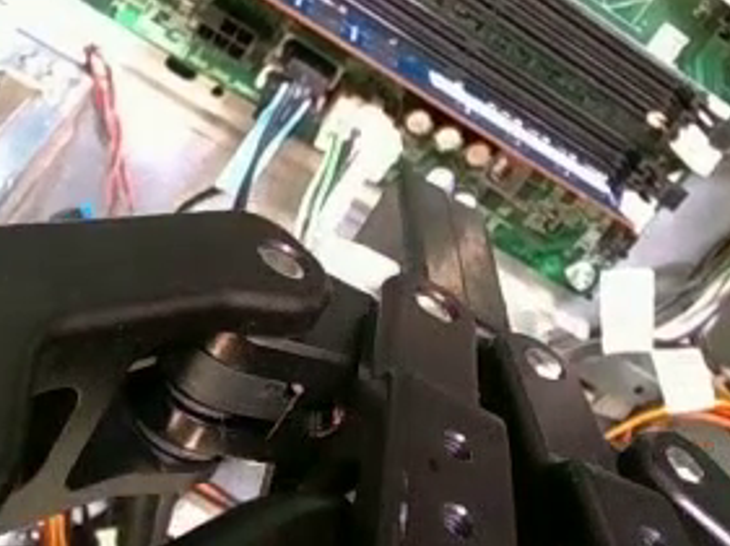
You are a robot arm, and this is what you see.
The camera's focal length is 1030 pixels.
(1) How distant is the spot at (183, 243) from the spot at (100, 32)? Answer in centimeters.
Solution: 19 centimeters.
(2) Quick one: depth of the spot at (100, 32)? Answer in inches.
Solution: 11 inches.
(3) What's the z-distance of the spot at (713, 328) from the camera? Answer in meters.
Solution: 0.32 meters.
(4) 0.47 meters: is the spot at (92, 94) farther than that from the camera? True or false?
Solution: False.
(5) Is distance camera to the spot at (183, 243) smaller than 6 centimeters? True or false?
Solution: False.
